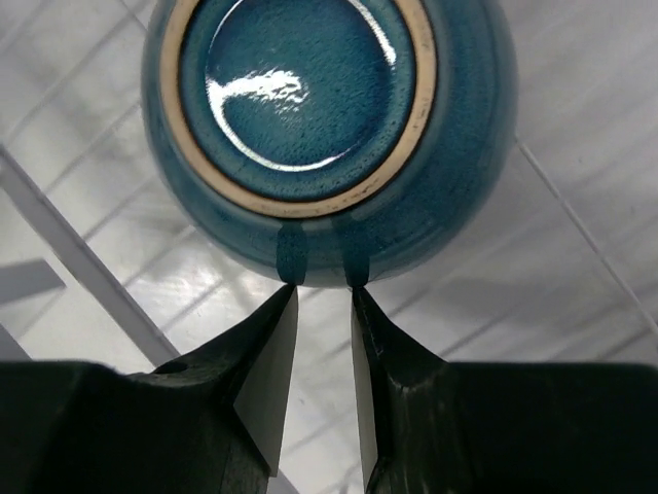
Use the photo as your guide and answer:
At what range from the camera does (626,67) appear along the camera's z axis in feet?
0.573

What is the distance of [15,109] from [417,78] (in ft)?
0.716

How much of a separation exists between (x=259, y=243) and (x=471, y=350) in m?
0.129

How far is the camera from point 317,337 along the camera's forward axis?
21.4 centimetres

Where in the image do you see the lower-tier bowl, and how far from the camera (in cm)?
(309, 94), 11.9 cm

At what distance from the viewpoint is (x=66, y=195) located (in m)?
0.218

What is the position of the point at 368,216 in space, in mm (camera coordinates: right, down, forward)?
(10, -9, 126)

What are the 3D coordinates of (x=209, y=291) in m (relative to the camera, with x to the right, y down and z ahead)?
(-0.069, 0.025, 0.218)

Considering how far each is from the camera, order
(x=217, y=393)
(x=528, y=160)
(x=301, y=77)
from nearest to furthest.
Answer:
1. (x=217, y=393)
2. (x=301, y=77)
3. (x=528, y=160)

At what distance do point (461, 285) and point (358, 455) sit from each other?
0.367 feet

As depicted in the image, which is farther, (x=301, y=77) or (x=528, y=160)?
(x=528, y=160)

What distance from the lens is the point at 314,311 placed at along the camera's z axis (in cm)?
21.2

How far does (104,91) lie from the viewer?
20.5cm

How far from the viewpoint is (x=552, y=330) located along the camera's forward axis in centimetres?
19.8

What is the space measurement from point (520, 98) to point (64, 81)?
0.226m

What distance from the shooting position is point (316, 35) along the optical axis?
11.4cm

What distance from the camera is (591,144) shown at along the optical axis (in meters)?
0.182

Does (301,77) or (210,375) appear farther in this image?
(301,77)
